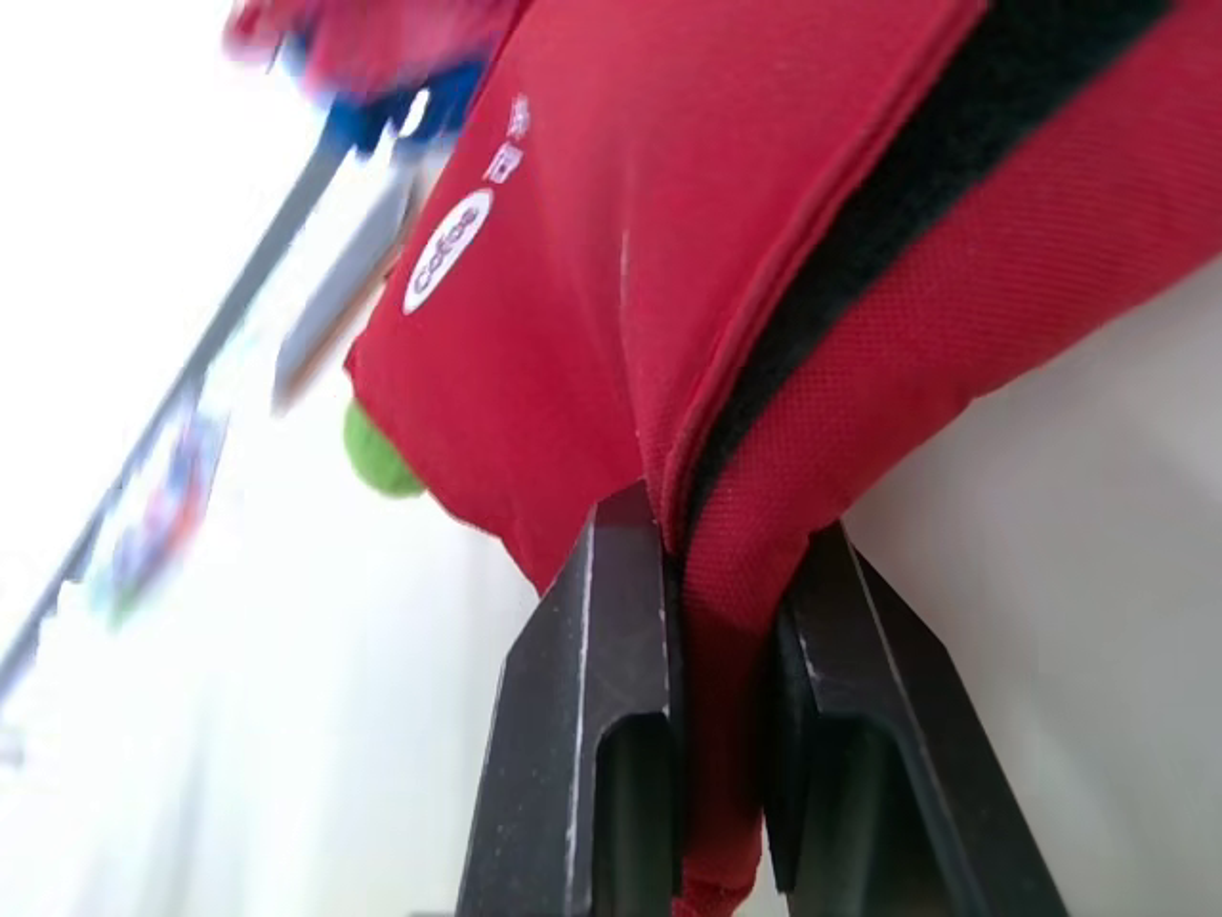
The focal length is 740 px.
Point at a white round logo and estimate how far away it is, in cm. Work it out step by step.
Position in the image: (455, 230)
Opposite edges: (403, 303), (487, 189)
Size in the image = √((487 − 403)² + (303 − 189)²) = 142 px
Physical size ≈ 3.4 cm
Depth = focal length × physical size / size in the image = 740 × 3.4 / 142 = 17.7 cm
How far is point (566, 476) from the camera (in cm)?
12.0
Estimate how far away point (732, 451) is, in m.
0.06
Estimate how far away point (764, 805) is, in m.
0.07
